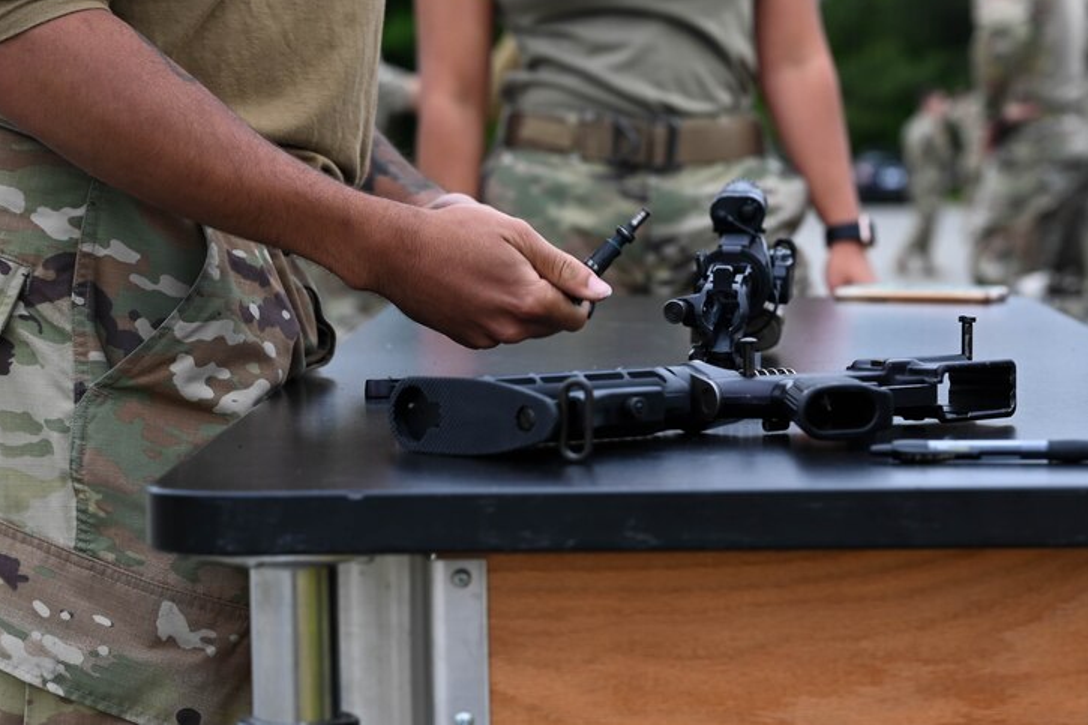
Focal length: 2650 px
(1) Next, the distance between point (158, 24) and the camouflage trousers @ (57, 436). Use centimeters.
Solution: 31 centimetres
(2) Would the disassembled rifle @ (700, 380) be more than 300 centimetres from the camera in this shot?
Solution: nope
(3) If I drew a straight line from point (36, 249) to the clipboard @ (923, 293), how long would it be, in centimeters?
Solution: 120 centimetres
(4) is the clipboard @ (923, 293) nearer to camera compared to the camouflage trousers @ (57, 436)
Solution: nope
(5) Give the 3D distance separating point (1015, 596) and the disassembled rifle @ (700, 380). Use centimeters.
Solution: 25 centimetres
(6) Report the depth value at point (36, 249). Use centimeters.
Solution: 193 centimetres
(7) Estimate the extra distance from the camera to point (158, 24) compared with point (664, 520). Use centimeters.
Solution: 41 centimetres
